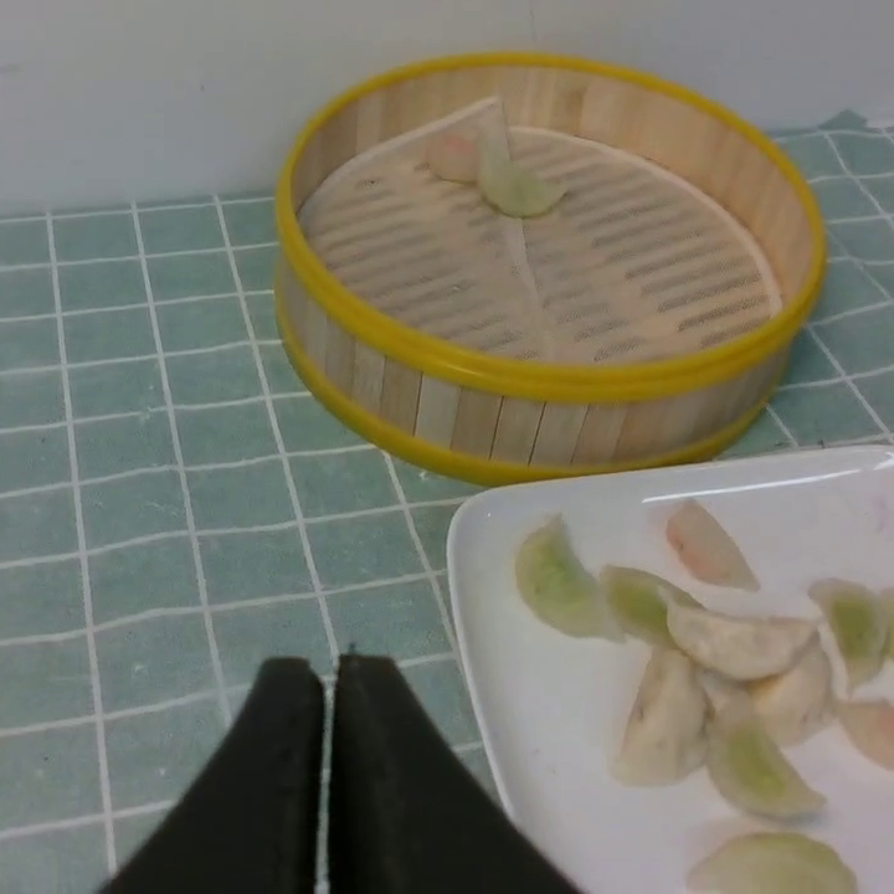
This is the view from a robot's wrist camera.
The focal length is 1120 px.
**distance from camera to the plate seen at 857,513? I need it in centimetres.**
The plate seen at 857,513 sits about 49.0 centimetres away.

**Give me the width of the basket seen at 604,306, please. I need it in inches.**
The basket seen at 604,306: about 9.9 inches.

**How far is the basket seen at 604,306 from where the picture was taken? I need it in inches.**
I'd estimate 21.6 inches.

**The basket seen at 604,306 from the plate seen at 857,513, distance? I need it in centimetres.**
Around 14.9 centimetres, point to point.

